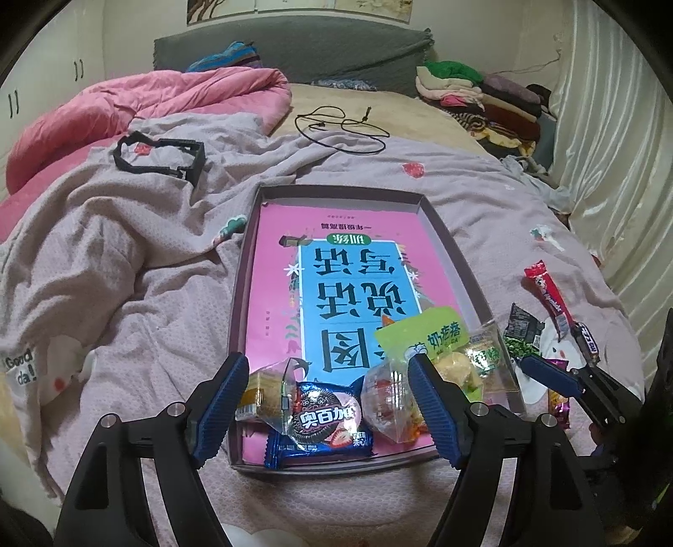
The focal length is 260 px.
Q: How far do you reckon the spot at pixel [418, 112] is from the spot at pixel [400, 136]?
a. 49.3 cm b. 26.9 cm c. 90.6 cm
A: a
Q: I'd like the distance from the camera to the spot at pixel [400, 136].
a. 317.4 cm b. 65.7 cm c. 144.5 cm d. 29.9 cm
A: b
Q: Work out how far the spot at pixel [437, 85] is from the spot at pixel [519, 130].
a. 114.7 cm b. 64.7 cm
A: b
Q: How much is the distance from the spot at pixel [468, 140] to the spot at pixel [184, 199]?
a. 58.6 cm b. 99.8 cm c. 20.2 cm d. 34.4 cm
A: b
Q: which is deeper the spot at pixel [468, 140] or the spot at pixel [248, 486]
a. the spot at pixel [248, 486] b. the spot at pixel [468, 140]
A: b
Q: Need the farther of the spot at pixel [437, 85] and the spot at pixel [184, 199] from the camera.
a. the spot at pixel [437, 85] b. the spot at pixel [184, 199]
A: a
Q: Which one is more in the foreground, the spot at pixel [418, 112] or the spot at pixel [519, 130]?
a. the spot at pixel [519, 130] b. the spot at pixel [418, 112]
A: b
